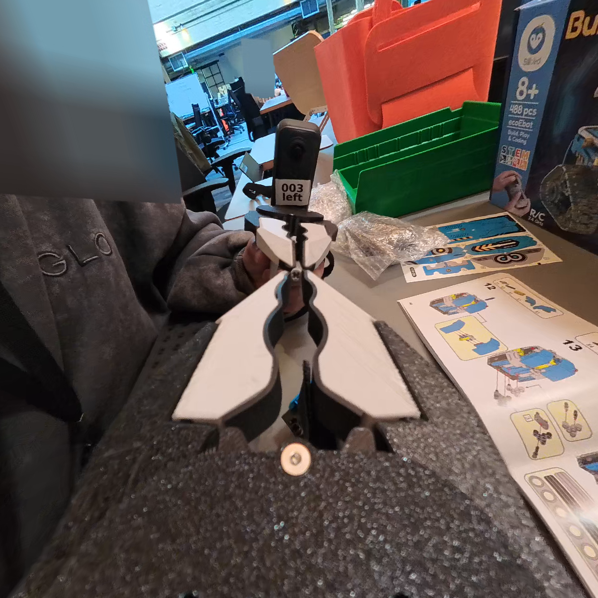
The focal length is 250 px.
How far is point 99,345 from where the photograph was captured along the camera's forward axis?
0.25 m

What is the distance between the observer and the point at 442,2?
0.43 meters

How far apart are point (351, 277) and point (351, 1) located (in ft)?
23.12

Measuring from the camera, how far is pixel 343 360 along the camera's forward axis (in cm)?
7.9

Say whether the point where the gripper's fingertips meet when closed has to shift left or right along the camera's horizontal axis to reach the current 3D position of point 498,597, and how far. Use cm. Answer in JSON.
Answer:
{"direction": "right", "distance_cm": 3.0}

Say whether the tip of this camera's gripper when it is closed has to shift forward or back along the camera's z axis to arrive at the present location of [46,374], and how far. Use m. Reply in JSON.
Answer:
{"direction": "forward", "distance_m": 0.046}

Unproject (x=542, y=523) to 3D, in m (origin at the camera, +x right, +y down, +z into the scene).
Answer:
(0.150, 0.139, 0.155)

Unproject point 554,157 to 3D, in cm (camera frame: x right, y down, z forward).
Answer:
(29.3, -16.3, 28.7)

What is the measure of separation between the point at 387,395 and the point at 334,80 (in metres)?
0.80

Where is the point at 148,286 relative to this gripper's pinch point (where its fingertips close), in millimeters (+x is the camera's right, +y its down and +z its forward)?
(-215, -2, 207)

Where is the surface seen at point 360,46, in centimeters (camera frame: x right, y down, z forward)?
(11.6, -47.7, 47.5)

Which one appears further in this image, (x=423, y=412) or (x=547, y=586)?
(x=423, y=412)

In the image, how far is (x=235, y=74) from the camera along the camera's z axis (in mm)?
4920

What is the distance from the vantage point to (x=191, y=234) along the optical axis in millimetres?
403

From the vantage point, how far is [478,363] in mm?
221

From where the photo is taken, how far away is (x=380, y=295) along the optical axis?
13.11 inches

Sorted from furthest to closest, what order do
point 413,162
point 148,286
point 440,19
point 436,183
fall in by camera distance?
point 440,19, point 436,183, point 413,162, point 148,286

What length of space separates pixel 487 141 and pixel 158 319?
0.57 m

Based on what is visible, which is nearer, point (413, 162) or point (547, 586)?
point (547, 586)

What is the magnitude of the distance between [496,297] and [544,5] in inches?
11.36

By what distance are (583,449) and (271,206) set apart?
0.32 metres

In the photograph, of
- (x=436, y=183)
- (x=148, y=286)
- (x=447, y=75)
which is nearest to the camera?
(x=148, y=286)

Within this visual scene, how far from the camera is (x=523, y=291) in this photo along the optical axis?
0.27m

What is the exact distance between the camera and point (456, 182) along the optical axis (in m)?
0.42

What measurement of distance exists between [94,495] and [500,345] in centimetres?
28.6

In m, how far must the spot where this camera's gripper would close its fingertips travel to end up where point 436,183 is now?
0.40

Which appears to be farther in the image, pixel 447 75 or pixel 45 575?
pixel 447 75
